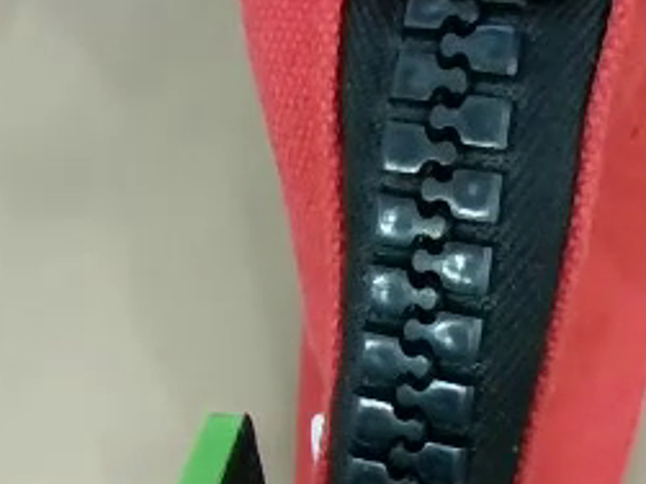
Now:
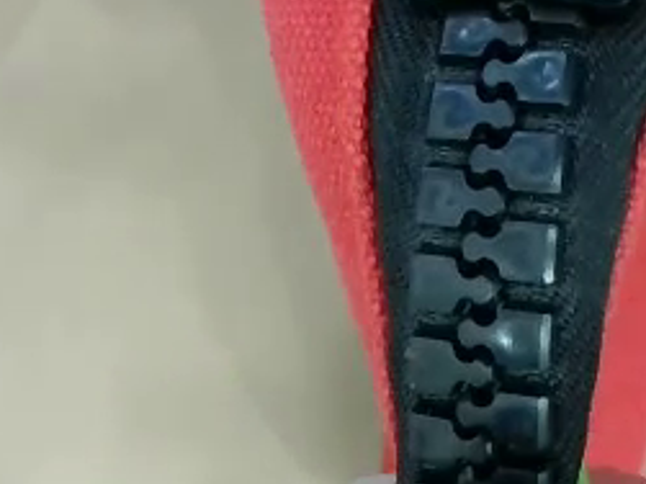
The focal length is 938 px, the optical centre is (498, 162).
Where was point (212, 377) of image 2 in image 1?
[177, 401]
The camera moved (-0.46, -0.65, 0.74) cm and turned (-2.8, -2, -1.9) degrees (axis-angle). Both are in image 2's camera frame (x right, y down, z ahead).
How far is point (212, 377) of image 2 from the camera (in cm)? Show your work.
Match in image 1: (177, 401)
Lens distortion: too large to triangulate
Depth by eye ≈ 23.3 cm
